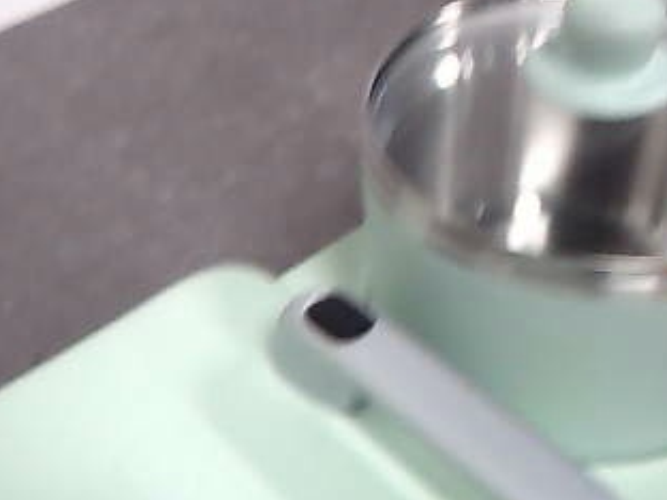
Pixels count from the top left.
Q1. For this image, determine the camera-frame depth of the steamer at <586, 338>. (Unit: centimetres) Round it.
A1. about 30 centimetres

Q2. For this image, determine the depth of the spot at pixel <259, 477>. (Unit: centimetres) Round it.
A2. about 30 centimetres

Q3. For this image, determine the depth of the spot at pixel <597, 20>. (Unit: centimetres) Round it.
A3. about 31 centimetres

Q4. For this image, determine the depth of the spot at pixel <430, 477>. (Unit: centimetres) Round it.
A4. about 29 centimetres

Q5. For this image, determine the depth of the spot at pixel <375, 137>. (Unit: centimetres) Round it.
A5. about 34 centimetres

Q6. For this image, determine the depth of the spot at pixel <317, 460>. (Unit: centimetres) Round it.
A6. about 30 centimetres

